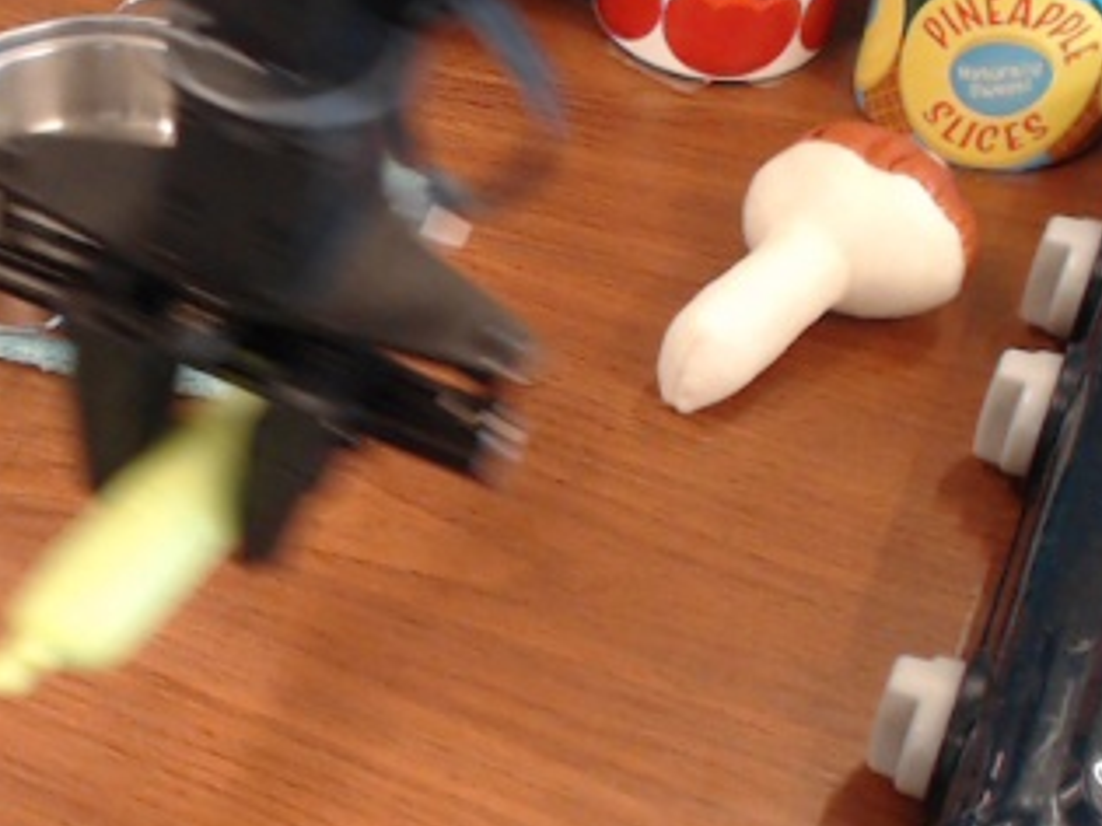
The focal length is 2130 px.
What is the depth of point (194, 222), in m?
0.347
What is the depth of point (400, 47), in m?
0.328
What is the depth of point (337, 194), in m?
0.338
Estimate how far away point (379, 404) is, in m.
0.367
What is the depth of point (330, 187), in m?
0.332
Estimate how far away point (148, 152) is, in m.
0.374
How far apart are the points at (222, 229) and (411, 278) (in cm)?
3.6
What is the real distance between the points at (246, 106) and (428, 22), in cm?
2.9
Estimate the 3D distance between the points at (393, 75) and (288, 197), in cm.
2.6
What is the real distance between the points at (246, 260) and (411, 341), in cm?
3.0
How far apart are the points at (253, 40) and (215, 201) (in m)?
0.033
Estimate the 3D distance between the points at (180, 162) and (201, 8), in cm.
2.8
